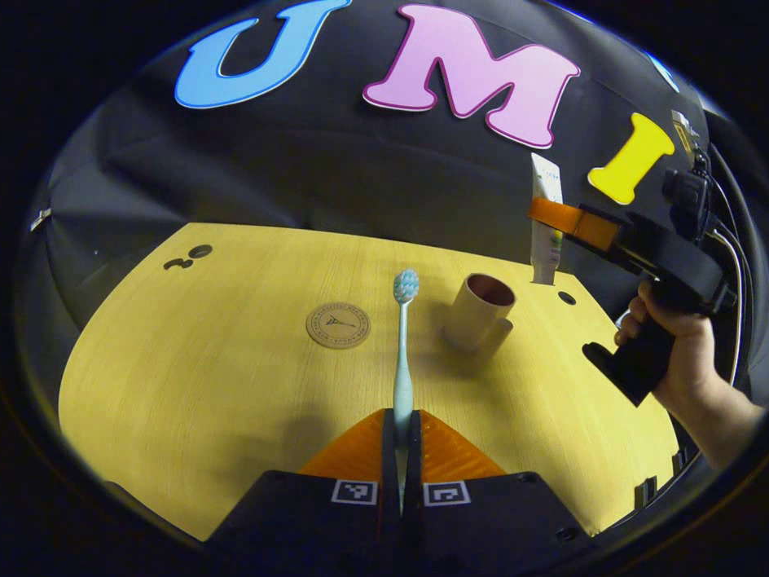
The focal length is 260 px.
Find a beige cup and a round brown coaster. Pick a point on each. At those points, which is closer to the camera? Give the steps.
Beige cup: at (476, 320), depth ≈ 32.8 cm
Round brown coaster: at (338, 323), depth ≈ 36.5 cm
Comparison: 32.8 < 36.5
Answer: beige cup
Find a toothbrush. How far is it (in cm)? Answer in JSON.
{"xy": [407, 282], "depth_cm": 16.0}
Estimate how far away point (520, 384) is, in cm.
32.9
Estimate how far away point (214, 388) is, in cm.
22.7
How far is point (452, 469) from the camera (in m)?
0.078
